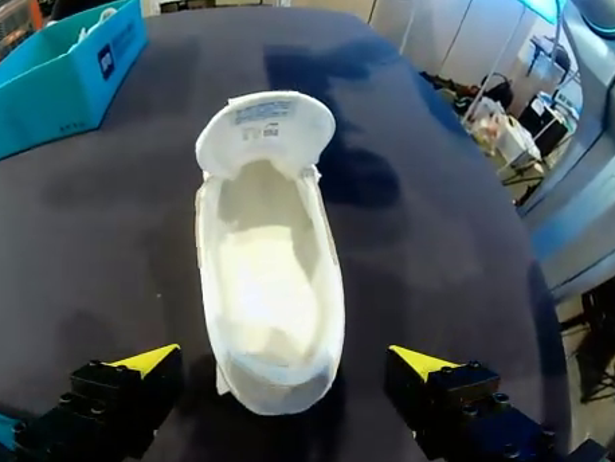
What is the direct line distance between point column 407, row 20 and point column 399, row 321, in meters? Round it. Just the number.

2.31

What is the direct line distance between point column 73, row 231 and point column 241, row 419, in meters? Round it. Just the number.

0.27

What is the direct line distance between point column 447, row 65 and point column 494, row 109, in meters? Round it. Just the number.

0.61

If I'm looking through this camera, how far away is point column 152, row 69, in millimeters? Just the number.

428

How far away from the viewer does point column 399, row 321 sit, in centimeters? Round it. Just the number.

25

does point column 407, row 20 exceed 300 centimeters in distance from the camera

No

